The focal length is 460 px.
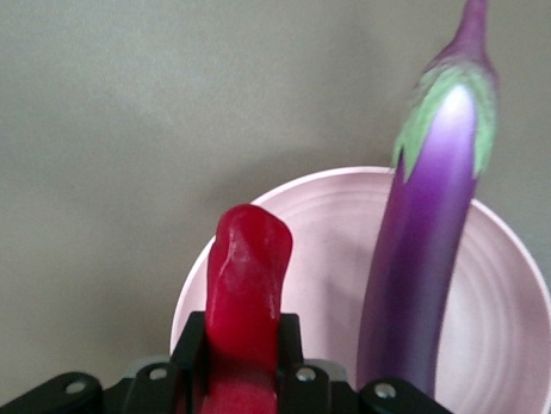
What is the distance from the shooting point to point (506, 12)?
0.791 feet

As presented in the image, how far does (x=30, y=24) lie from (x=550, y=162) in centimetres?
29.5

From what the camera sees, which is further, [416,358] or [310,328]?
[310,328]

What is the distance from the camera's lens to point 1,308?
26.7 cm

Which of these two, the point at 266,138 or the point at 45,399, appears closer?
the point at 45,399

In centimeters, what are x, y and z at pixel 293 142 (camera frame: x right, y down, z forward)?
(1.0, -3.5, 25.2)

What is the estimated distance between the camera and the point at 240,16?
24.3 cm

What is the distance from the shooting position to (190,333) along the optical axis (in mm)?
147

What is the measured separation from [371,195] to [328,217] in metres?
0.025

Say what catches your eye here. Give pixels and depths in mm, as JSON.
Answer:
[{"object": "pink plate", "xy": [507, 334], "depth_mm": 247}, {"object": "red chili pepper", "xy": [249, 267], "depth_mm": 135}, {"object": "long purple eggplant", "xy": [426, 238], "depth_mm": 191}]

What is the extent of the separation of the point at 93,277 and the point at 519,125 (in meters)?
0.251

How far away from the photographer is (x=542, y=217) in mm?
256

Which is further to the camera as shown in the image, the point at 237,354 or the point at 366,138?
the point at 366,138

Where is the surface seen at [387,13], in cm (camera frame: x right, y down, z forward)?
(6.0, -10.3, 24.2)

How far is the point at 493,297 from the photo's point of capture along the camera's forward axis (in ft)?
0.803

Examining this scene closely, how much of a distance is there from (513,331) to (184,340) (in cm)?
18.6

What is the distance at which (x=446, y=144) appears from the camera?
0.181m

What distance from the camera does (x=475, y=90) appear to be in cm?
17.6
